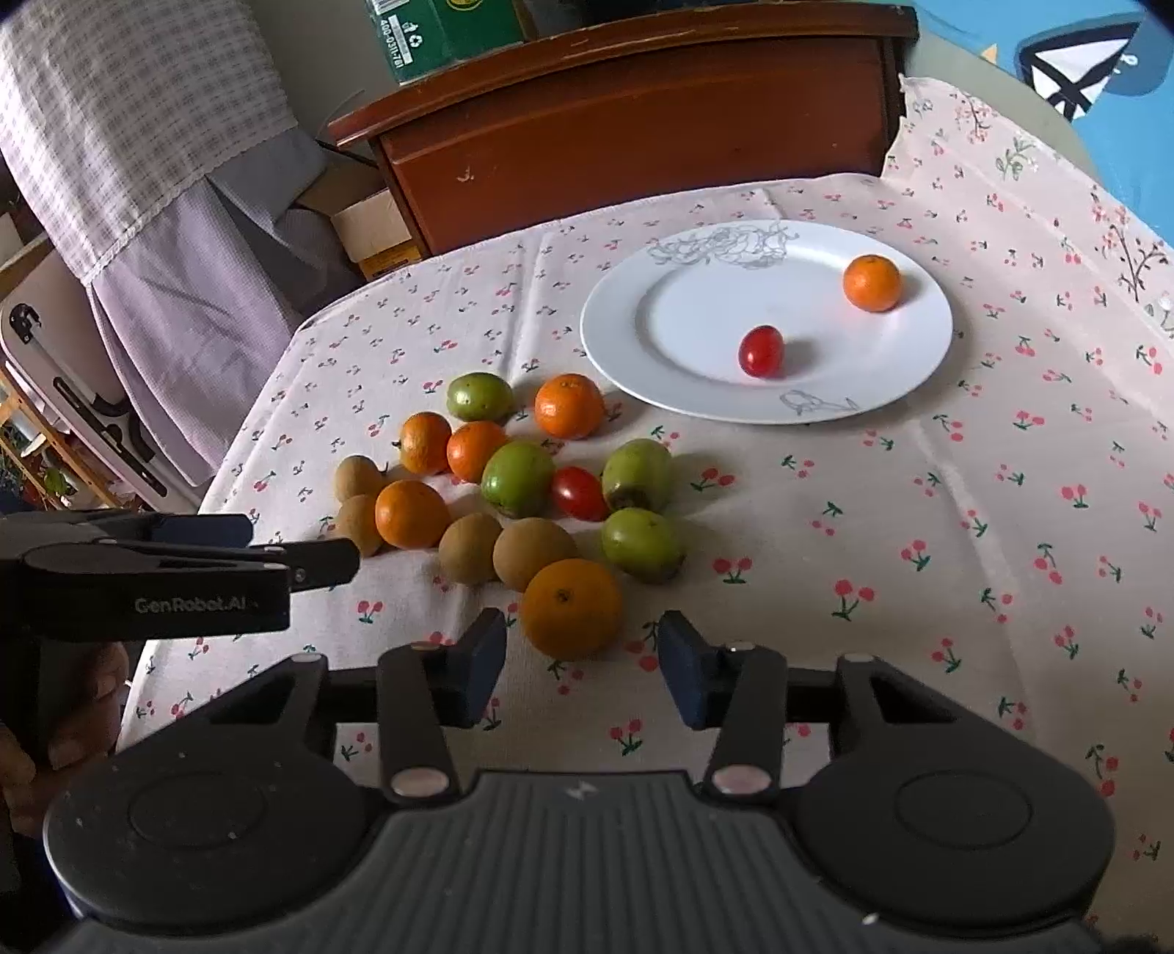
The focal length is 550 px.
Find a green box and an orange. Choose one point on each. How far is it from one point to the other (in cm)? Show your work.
Green box: pixel (425, 37), depth ≈ 29.7 cm
Orange: pixel (572, 607), depth ≈ 16.7 cm
Difference across the image ≈ 40.2 cm
Depth difference = 29.7 − 16.7 = 13.0 cm
Straight-line distance = √(difference across the image² + depth difference²) = √(40.2² + 13.0²) = 42.2 cm
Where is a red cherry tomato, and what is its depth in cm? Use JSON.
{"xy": [760, 356], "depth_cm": 23.1}
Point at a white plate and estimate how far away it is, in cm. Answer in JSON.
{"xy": [666, 319], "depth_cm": 29.3}
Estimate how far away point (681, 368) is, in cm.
25.8
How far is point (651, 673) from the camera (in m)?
0.171
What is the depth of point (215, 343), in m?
0.547
